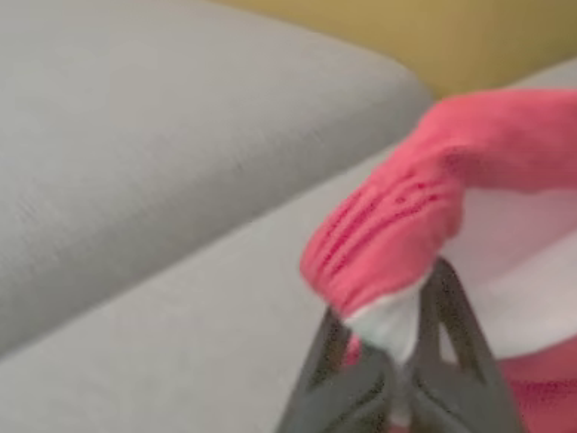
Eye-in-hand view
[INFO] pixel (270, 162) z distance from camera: 61 cm
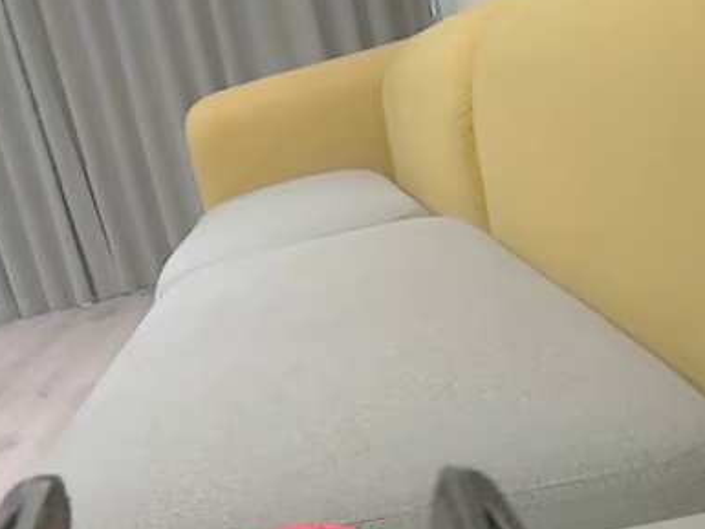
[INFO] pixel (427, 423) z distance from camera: 64 cm
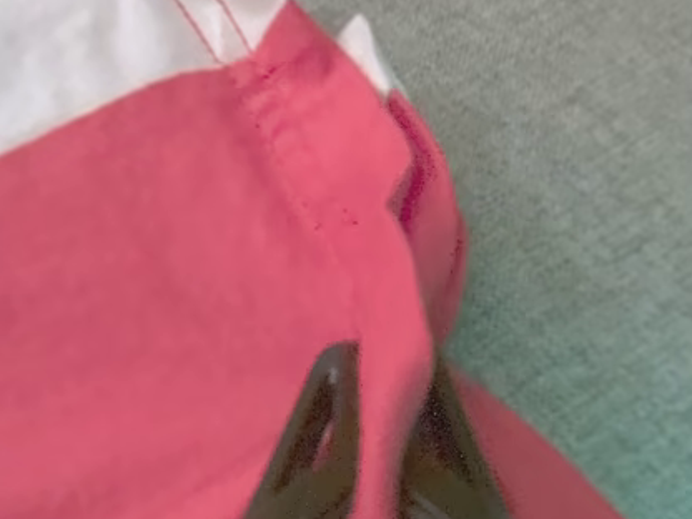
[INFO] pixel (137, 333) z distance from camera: 11 cm
